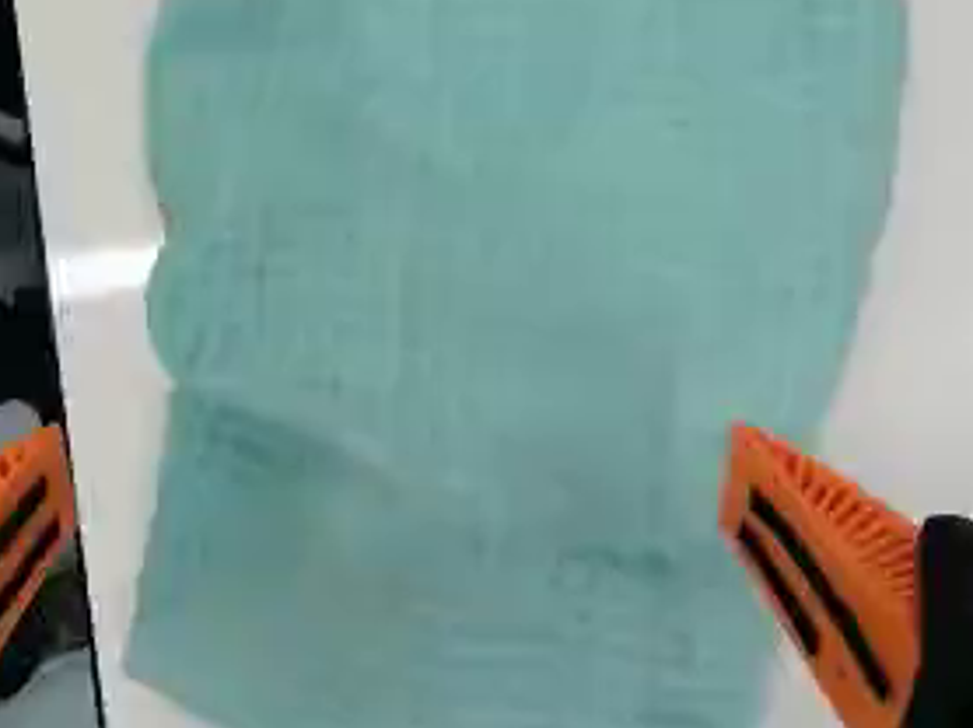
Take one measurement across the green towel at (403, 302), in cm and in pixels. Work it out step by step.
Physical size ≈ 16.9 cm
Edge pixels: (166, 249), (829, 398)
Apparent size = √((829 - 166)² + (398 - 249)²) = 680 px
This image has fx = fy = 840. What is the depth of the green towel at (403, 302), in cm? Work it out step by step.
Distance from the camera = focal length · physical size / apparent size = 840 · 16.9 / 680 = 20.9 cm
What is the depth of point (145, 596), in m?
0.223
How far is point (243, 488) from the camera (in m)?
0.214
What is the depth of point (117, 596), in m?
0.231
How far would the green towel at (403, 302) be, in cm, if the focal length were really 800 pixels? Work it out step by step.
Distance from the camera = focal length · physical size / apparent size = 800 · 16.9 / 680 = 19.9 cm
